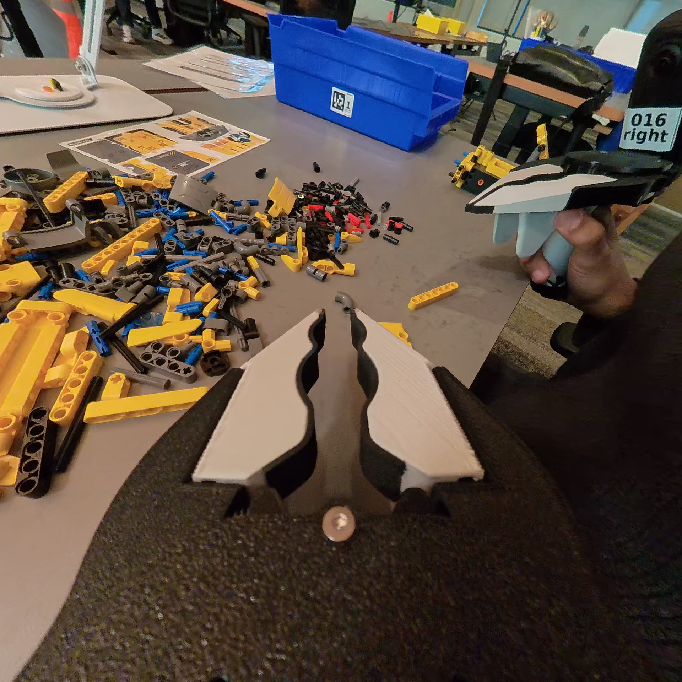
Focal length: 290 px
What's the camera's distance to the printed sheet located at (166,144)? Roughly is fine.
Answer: The printed sheet located at (166,144) appears at a camera distance of 33 centimeters.
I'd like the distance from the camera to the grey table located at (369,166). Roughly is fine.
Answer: The camera sees the grey table located at (369,166) at a depth of 40 centimeters.
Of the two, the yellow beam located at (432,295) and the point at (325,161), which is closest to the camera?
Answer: The yellow beam located at (432,295) and the point at (325,161) differ in depth, and the closer of them is the yellow beam located at (432,295).
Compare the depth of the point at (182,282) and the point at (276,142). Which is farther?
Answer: Of the pair the point at (182,282) and the point at (276,142), the one farther out is the point at (276,142).
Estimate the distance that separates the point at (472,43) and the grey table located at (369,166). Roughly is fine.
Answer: The Euclidean distance from the point at (472,43) to the grey table located at (369,166) measures 457 centimeters.
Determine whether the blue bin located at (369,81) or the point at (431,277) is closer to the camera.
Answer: Comparing the blue bin located at (369,81) with the point at (431,277), the nearer to the camera is the point at (431,277).
